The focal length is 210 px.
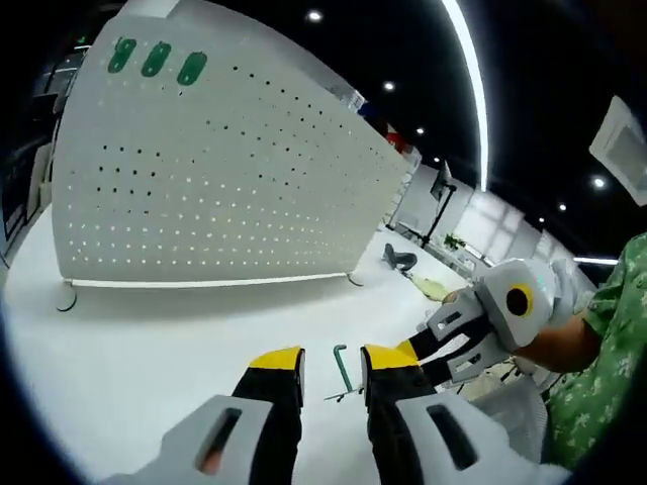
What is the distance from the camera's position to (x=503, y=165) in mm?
2963

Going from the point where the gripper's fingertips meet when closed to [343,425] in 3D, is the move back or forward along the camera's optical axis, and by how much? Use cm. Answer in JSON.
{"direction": "forward", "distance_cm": 7.9}

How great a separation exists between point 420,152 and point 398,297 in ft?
17.418

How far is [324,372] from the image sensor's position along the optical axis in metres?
0.282

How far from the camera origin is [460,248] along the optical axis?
11.390 feet

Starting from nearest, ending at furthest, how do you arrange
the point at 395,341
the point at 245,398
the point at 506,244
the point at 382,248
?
the point at 245,398, the point at 395,341, the point at 382,248, the point at 506,244

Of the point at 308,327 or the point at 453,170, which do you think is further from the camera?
the point at 453,170

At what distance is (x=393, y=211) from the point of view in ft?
16.195

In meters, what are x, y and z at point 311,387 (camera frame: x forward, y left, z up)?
(0.247, 0.023, -0.191)

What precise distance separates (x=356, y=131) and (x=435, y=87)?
3.196 m

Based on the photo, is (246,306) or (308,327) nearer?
(246,306)

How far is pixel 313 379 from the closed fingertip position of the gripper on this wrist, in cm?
19.5

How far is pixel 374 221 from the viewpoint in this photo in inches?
22.71

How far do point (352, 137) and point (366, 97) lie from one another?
395.7cm

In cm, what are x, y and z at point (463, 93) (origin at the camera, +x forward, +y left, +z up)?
(195.6, -189.0, 216.4)

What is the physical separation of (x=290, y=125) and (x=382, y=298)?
50.9 centimetres

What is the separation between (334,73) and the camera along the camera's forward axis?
99.39 inches

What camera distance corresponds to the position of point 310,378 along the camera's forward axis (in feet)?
0.858

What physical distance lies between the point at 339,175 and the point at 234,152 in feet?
0.684

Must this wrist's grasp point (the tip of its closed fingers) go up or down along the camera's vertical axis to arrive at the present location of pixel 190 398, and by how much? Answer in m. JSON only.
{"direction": "down", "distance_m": 0.114}

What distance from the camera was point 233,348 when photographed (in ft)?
0.813

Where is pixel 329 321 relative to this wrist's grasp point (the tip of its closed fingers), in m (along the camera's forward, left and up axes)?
(0.277, -0.003, -0.095)

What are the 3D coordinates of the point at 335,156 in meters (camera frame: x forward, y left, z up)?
(0.359, -0.011, 0.164)

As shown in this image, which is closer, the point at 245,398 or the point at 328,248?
the point at 245,398

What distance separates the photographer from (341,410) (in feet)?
0.741

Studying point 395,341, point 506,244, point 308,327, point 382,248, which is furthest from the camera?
point 506,244

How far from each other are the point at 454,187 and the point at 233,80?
2.233 metres
